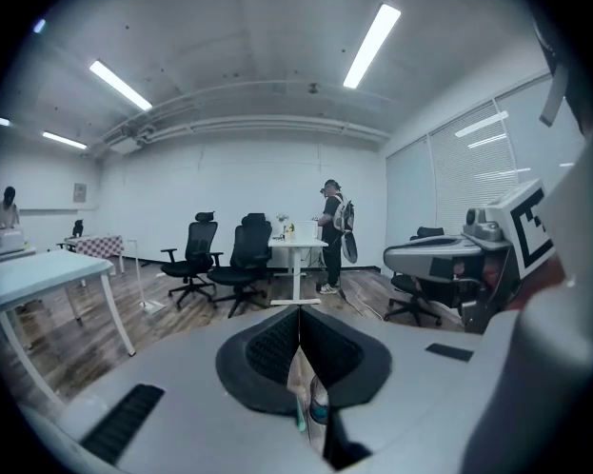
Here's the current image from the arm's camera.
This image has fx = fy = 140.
[request] How far does the camera sit from point (264, 228)?
[reply] approximately 6.3 ft
[request] Tell me which of point (388, 317) and point (177, 162) is more distant from the lens.
[reply] point (177, 162)
[request] Which is at a greater distance from the camera, point (410, 192) or point (394, 178)?
[reply] point (394, 178)
[request] Check whether the distance from the camera to point (326, 172) exceeds 5 ft.
[reply] yes
